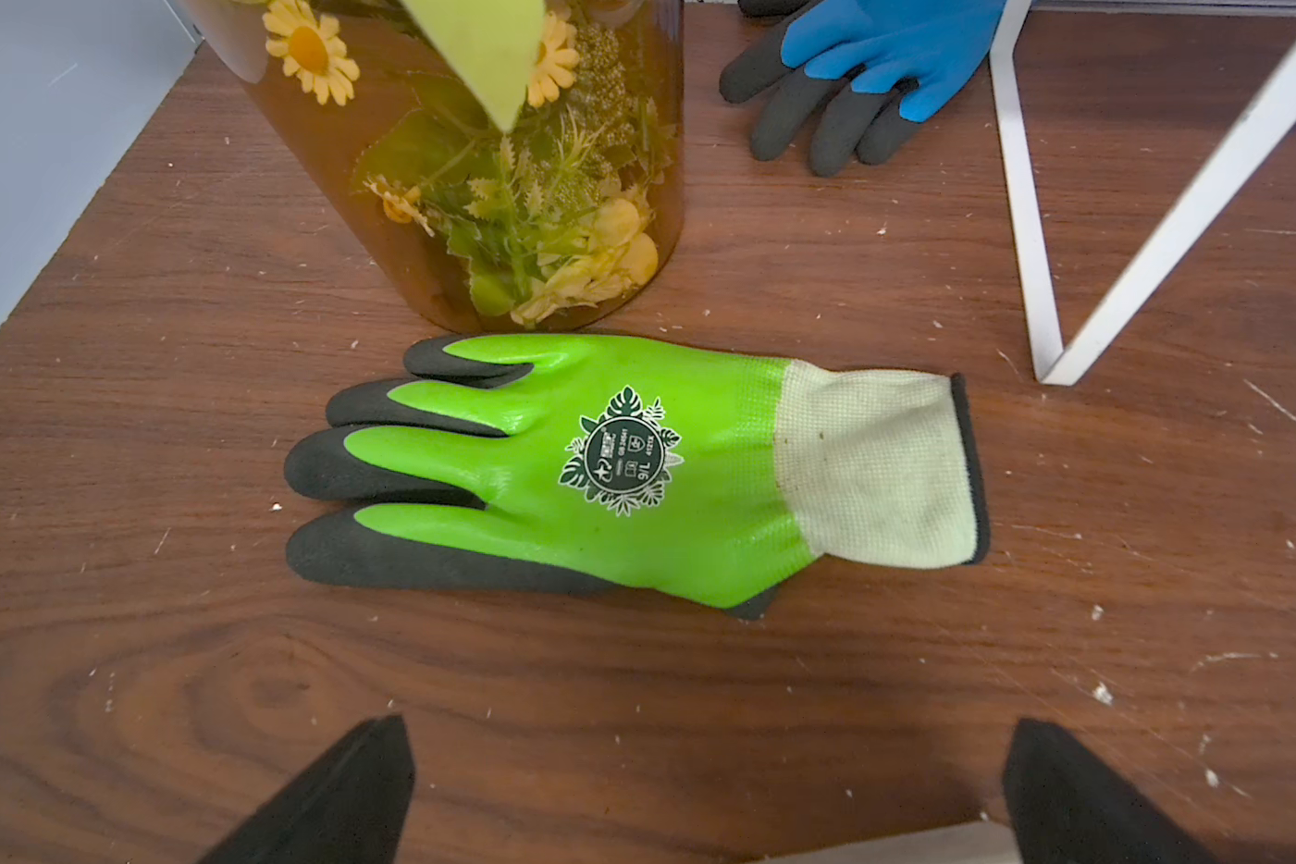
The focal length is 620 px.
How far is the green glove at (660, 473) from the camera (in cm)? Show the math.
Actual size ~ 23.9 cm
Endpoints: (294, 447), (983, 496)
Apparent size = sqrt((983 - 294)**2 + (496 - 447)**2) = 691 px
Distance = focal length * actual size / apparent size = 620 * 23.9 / 691 = 21.4 cm
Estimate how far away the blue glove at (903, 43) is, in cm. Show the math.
Actual size ~ 15.8 cm
Endpoints: (726, 100), (1001, 12)
Apparent size = sqrt((1001 - 726)**2 + (100 - 12)**2) = 289 px
Distance = focal length * actual size / apparent size = 620 * 15.8 / 289 = 33.9 cm
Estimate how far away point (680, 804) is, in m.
0.186
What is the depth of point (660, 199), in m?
0.252
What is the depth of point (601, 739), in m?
0.195
